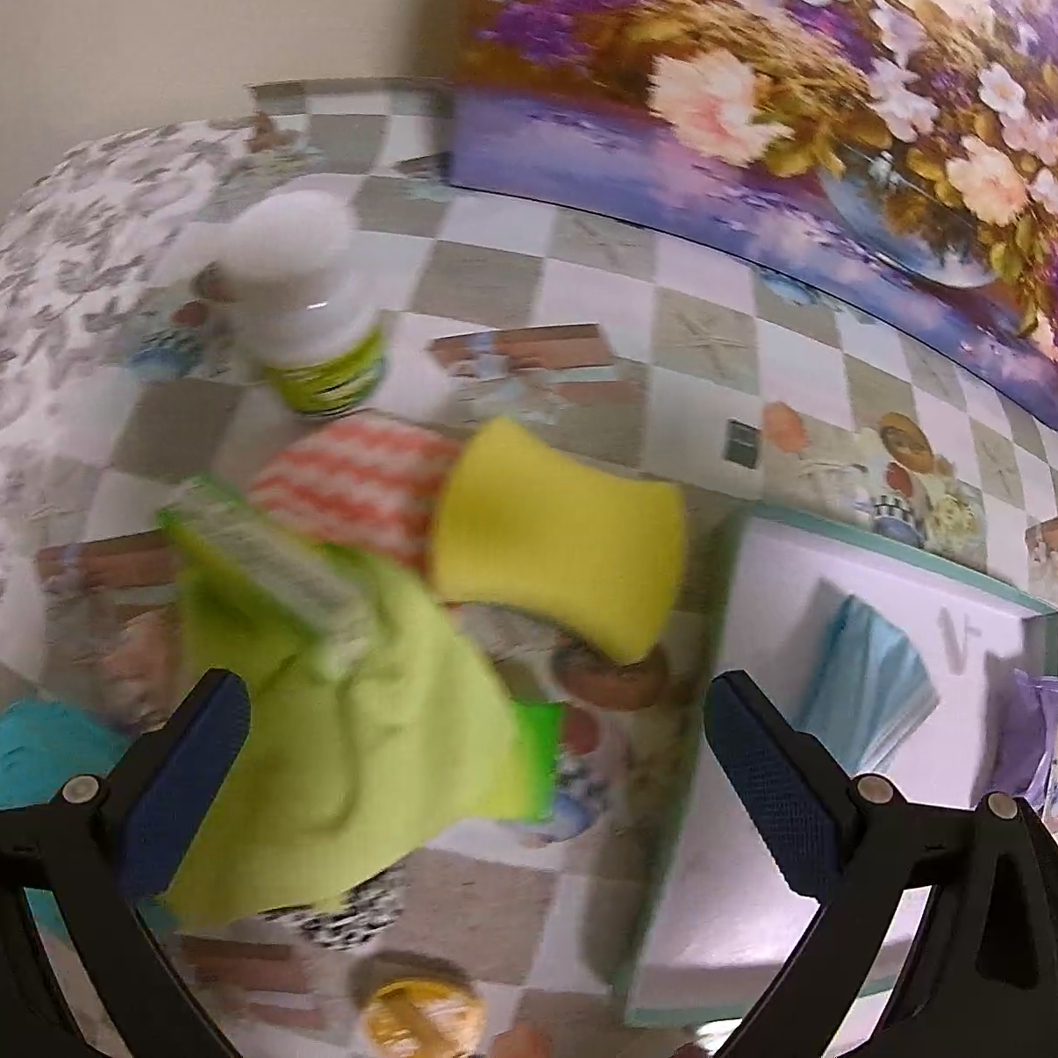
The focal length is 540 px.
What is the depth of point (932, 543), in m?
0.236
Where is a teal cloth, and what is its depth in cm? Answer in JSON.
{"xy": [872, 691], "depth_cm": 18.1}
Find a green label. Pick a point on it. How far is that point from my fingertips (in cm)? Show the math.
Where the fingertips would meet: pixel (472, 660), depth ≈ 13.1 cm
Green label: pixel (336, 386), depth ≈ 21.6 cm
Forward = object depth − fingertip depth = 21.6 − 13.1 = 8.5 cm
Right of the fingertips ≈ -5.7 cm
Down from the fingertips ≈ -9.1 cm
Distance = √(forward² + right² + down²) = √(8.5² + (-5.7)² + (-9.1)²) = 13.7 cm
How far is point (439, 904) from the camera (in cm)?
18.3
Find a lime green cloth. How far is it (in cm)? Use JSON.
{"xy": [351, 770], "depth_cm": 15.3}
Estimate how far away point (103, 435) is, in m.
0.247
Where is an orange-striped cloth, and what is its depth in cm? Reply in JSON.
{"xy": [361, 482], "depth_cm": 21.6}
